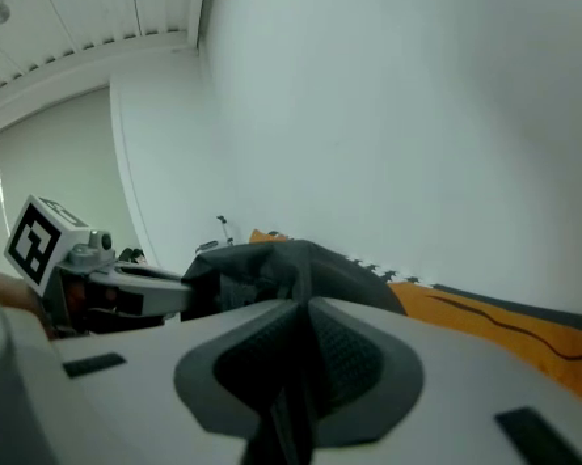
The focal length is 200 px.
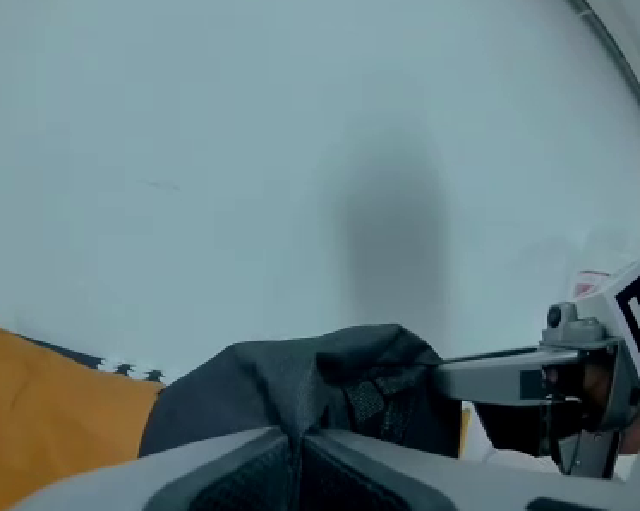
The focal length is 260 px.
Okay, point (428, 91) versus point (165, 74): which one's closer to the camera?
point (165, 74)

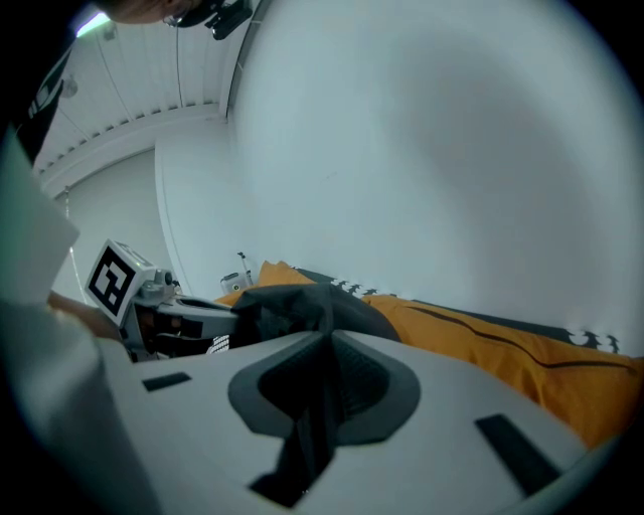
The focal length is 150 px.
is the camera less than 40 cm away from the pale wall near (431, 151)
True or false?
true

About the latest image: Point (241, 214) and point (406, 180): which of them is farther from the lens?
point (241, 214)

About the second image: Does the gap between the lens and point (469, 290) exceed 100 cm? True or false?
false

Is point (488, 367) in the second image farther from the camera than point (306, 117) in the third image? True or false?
false

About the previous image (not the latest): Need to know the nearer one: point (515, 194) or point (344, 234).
point (344, 234)

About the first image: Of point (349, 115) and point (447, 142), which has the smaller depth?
point (447, 142)

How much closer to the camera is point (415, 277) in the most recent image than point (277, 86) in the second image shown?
16.2 cm

